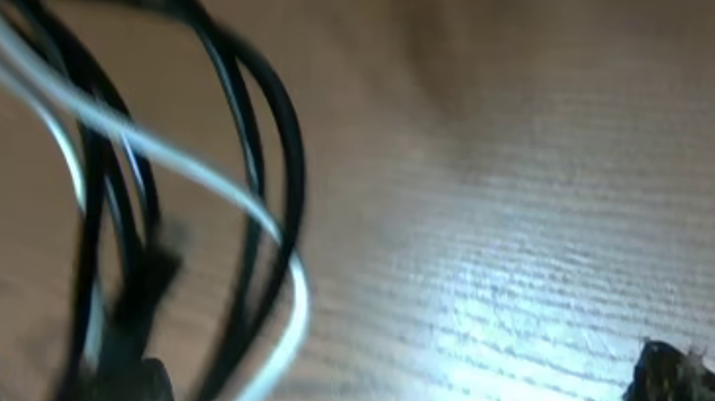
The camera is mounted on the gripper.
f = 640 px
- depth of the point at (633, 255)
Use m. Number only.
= 0.205
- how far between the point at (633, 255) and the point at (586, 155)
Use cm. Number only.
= 3.6
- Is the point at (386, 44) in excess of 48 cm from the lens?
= no
